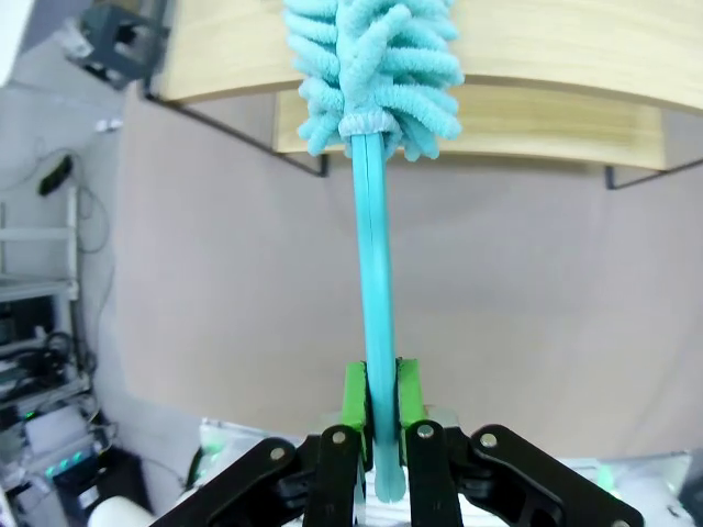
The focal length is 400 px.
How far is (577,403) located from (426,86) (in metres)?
0.53

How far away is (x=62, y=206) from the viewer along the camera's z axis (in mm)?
1777

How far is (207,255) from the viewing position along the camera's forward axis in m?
0.59

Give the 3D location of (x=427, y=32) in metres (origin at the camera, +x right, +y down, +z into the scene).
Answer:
(0.026, -0.086, 0.125)

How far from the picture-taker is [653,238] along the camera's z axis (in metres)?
0.45

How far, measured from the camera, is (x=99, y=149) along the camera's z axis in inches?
66.72

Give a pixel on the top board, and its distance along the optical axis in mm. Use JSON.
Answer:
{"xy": [549, 45], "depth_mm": 162}

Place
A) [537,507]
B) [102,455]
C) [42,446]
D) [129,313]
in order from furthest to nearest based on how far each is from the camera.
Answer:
[102,455] → [42,446] → [129,313] → [537,507]

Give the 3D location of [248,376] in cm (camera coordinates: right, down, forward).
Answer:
(-16.9, 16.4, 59.4)

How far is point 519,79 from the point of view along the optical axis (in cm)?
16.9

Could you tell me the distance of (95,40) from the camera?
120.3cm

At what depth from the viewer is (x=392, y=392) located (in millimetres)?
130

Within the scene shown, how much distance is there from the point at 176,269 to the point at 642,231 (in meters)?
0.71

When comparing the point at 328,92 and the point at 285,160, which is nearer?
the point at 328,92

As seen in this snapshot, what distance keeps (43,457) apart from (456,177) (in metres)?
2.27

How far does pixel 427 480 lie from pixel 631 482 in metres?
0.80

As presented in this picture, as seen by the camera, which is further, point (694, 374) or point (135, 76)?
point (135, 76)

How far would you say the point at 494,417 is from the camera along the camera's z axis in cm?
51.7
